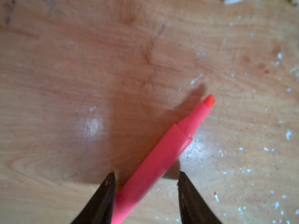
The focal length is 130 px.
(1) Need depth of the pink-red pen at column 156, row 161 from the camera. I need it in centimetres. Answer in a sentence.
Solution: Seen from the camera, the pink-red pen at column 156, row 161 lies at a depth of 8.2cm.
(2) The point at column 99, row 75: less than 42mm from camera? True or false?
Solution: false
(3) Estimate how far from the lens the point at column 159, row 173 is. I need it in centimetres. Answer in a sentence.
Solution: The point at column 159, row 173 has a depth from the camera of 8.3cm.
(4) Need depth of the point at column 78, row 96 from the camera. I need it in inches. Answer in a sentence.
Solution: In this image, the depth of the point at column 78, row 96 is roughly 2.9in.
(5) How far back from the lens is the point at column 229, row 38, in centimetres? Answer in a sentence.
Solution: Measured from the camera, the point at column 229, row 38 is 7.2cm away.
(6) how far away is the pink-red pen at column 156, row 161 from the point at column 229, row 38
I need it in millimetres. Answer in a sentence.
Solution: Going straight from the point at column 229, row 38 to the pink-red pen at column 156, row 161 covers 80mm.
